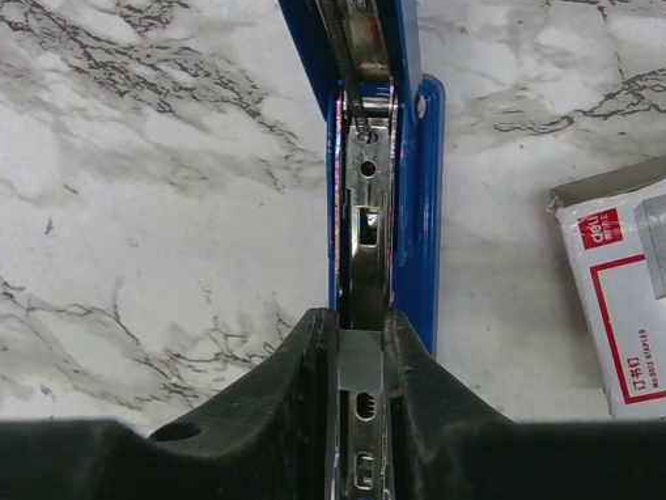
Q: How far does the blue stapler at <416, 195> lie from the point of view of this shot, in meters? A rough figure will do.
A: It's about 0.16 meters away.
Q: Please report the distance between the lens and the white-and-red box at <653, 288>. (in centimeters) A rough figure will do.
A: 14 centimeters or so.
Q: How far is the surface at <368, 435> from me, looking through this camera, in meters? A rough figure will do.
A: The camera is 0.17 meters from the surface at <368, 435>.
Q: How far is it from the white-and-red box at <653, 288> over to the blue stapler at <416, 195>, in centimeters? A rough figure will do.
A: ~7 centimeters
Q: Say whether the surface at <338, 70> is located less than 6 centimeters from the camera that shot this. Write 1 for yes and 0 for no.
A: 0
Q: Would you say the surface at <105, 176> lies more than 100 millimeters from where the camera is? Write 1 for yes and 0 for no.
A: 1
